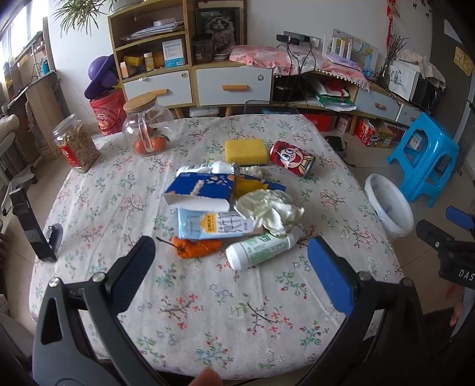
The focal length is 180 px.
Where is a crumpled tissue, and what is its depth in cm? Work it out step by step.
Position in the image: (270, 211)
Endpoints: (247, 193), (294, 226)
Size in the image = sqrt((294 - 247)^2 + (226 - 193)^2) = 57 px
Real size: about 7.1 cm
Distance from the camera = focal length * real size / size in the image = 180 * 7.1 / 57 = 22.4 cm
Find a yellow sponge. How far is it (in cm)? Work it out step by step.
Position in the image: (245, 151)
Endpoints: (224, 153), (269, 151)
Size in the image = sqrt((269 - 224)^2 + (153 - 151)^2) = 45 px
Real size: about 9.1 cm
Distance from the camera = focal length * real size / size in the image = 180 * 9.1 / 45 = 36.4 cm
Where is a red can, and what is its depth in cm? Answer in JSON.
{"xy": [292, 159], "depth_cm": 33.4}
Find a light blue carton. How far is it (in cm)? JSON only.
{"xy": [208, 226], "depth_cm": 24.9}
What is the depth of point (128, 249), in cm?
25.3
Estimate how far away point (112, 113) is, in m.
0.852
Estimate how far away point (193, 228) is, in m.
0.248
